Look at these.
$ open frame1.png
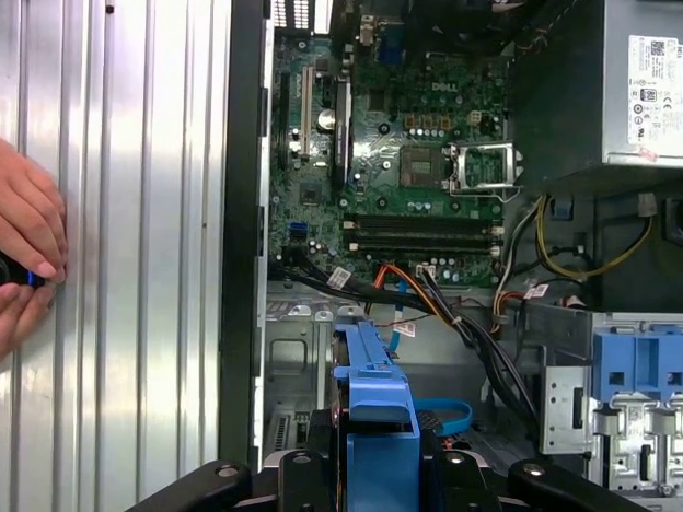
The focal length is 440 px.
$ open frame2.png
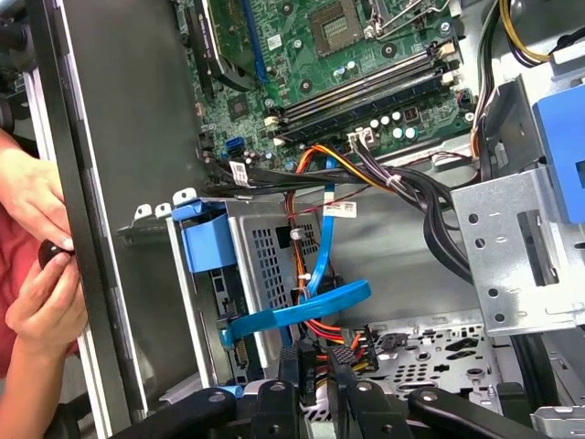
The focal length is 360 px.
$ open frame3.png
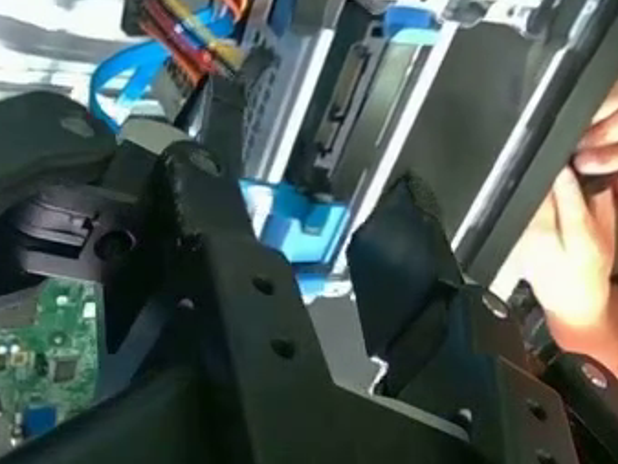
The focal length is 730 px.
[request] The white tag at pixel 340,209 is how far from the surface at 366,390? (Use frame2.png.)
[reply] 17.1 centimetres or so.
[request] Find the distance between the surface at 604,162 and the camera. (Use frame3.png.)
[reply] The camera is 50.2 centimetres from the surface at 604,162.
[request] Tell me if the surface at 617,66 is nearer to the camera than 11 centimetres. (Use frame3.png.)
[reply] no
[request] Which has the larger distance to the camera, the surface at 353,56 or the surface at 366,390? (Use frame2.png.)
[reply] The surface at 353,56 is the more distant one.
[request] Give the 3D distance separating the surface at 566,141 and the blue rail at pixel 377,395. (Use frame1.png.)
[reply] About 31.3 centimetres, straight-line.
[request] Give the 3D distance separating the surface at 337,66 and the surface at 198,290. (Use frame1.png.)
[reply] approx 26.3 centimetres
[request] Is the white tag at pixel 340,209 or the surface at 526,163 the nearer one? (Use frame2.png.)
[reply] Looks like the surface at 526,163.
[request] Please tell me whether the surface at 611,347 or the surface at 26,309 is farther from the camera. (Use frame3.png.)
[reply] The surface at 611,347, I'd say.
